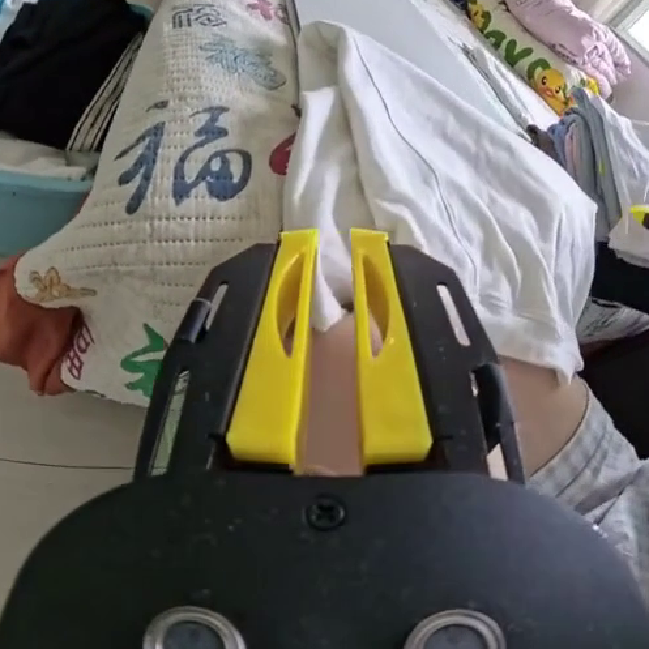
From this vantage point, how far off is the quilted cover at pixel (188,136) in metres? A rough figure will do.
Answer: Its depth is about 0.23 m.
Depth to the white long sleeve at pixel (448,161), please. Report lengths in metres. A rough figure will do.
Answer: Around 0.34 m.
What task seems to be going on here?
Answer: Folding or sorting laundry
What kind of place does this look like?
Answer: It looks like a bedroom, with clothes and bedding lying around.
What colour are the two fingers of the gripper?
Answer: Bright yellow
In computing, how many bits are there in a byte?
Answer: Eight
